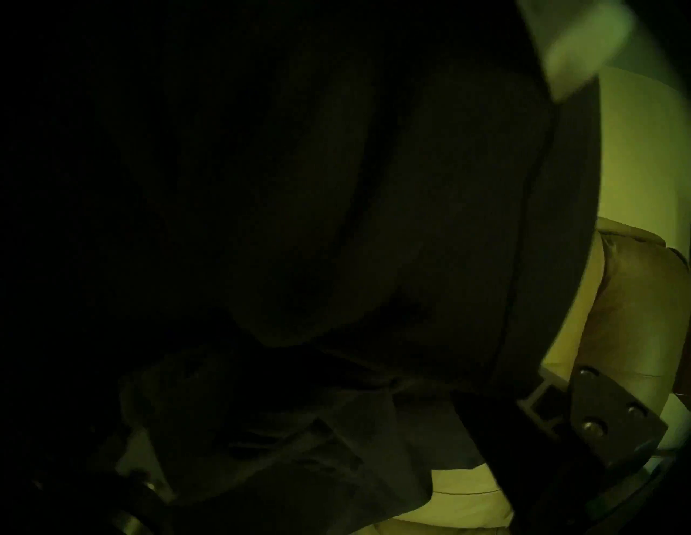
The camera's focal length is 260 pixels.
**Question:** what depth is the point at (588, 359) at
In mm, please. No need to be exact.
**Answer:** 421

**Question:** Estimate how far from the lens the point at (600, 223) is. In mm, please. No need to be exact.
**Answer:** 438

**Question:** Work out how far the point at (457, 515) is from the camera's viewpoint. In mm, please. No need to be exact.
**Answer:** 426

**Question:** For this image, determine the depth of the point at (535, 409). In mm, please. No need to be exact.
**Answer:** 62

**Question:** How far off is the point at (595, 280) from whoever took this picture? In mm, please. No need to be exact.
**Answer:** 399

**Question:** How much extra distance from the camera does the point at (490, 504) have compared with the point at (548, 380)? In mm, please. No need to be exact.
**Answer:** 352

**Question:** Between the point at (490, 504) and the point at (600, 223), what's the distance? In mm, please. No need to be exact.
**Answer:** 609

